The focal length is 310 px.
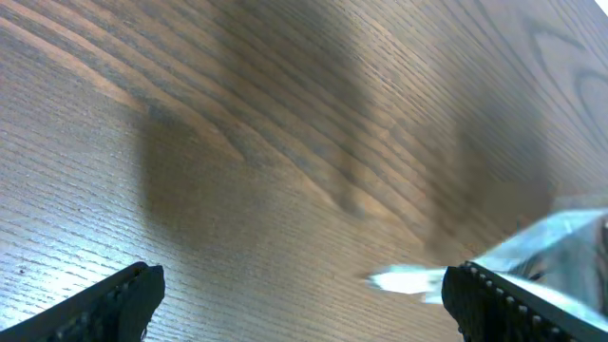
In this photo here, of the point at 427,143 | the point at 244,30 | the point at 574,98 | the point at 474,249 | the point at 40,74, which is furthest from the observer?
the point at 574,98

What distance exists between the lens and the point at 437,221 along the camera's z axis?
25.6 centimetres

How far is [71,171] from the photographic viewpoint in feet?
0.52

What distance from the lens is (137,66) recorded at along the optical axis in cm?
17.0

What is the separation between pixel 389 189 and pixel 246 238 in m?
0.11

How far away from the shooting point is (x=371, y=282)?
0.23m

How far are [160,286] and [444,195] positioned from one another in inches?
9.05

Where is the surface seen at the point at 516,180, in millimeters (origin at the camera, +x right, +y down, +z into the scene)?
(203, 9, 297)

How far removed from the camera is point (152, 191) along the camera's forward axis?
17.2 cm

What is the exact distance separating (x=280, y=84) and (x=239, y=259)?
0.12 m

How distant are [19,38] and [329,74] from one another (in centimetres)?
17.1

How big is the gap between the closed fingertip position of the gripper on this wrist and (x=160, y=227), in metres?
0.11

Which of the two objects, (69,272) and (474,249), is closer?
(69,272)

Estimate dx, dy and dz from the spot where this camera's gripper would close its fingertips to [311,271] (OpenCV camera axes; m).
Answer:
(0.004, 0.034, 0.115)

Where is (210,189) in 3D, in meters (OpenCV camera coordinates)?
(-0.058, 0.011, 0.185)

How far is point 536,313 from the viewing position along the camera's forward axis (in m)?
0.07

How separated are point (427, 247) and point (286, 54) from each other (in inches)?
7.26

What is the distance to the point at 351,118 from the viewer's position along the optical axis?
224 millimetres

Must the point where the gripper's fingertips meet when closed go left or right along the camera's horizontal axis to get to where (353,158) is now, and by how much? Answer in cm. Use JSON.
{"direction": "right", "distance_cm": 3.5}

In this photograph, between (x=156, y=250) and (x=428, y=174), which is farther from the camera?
(x=428, y=174)

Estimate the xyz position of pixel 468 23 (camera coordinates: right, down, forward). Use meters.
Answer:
(0.145, -0.133, 0.274)

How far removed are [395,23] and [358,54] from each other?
4.6 centimetres

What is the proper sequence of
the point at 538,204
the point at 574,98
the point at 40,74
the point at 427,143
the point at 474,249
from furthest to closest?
the point at 574,98
the point at 538,204
the point at 474,249
the point at 427,143
the point at 40,74

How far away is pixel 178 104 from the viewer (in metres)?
0.18

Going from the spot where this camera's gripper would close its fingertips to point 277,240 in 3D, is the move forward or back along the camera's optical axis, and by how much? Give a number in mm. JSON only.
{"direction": "forward", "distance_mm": 105}

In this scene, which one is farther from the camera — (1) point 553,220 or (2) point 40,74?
(1) point 553,220

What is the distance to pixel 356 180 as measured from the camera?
0.738 feet
